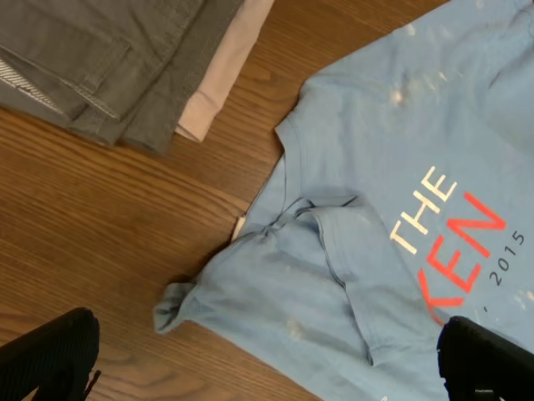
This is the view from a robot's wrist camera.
Pushing the grey trousers seen at column 90, row 62 leftward: does that bring it nearer the image centre? no
For a grab at the centre of this view, which way would the grab be too far relative to the grey trousers seen at column 90, row 62, left or right? right
